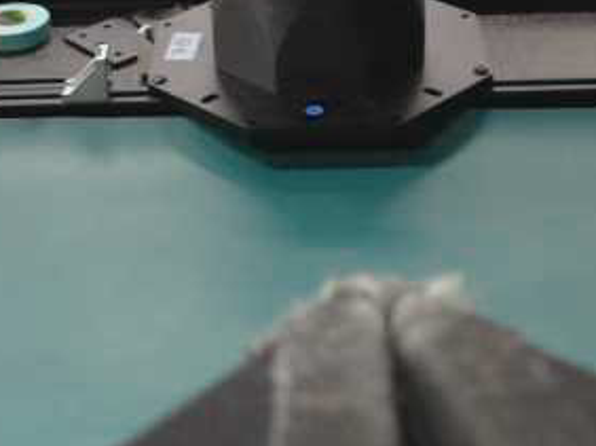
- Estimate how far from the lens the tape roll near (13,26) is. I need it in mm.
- ~873 millimeters
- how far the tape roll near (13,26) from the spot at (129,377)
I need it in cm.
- ~36 centimeters
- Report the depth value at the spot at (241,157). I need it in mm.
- ~753 millimeters
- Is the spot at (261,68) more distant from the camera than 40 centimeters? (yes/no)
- yes
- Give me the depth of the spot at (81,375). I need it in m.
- ~0.59 meters
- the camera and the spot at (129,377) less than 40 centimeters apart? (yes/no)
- no
